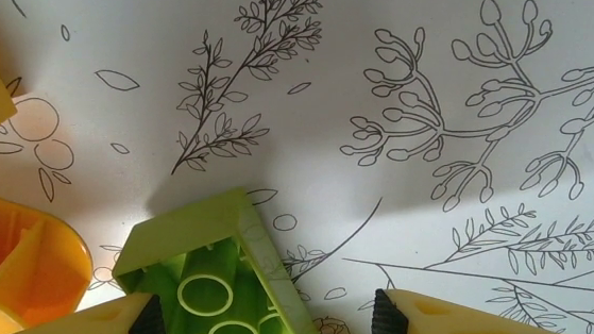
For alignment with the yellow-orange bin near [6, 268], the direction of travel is left.
